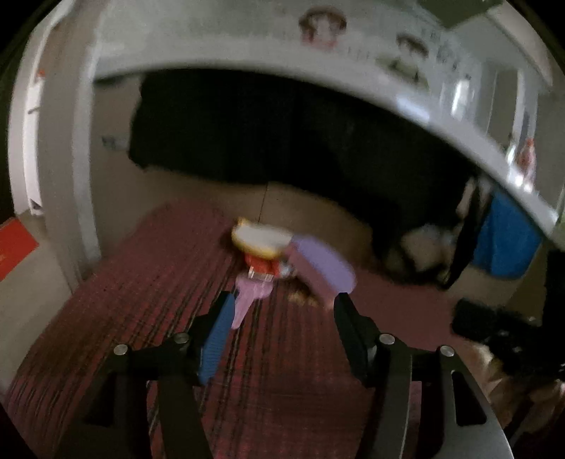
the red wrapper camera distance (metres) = 0.294
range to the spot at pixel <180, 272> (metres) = 0.257
